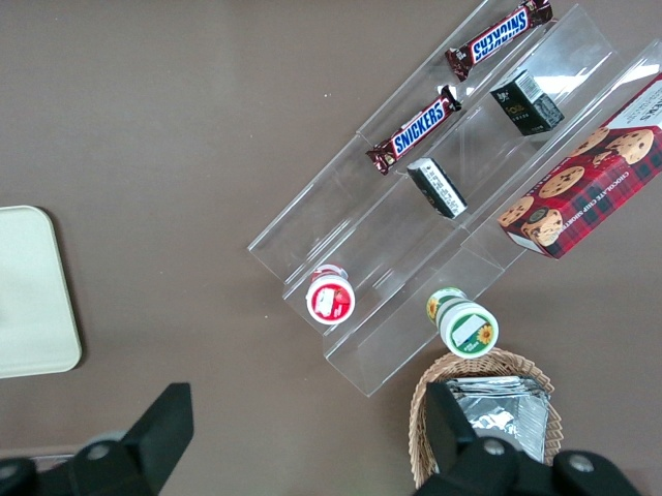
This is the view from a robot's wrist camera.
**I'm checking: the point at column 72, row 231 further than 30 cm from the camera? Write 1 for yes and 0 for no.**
1

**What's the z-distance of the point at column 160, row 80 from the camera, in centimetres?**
Approx. 56.5 cm.

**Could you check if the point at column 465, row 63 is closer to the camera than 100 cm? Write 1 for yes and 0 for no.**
1

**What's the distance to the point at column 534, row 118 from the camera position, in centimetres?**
Approx. 45.2 cm.

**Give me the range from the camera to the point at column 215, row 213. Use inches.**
Approx. 23.5 in.

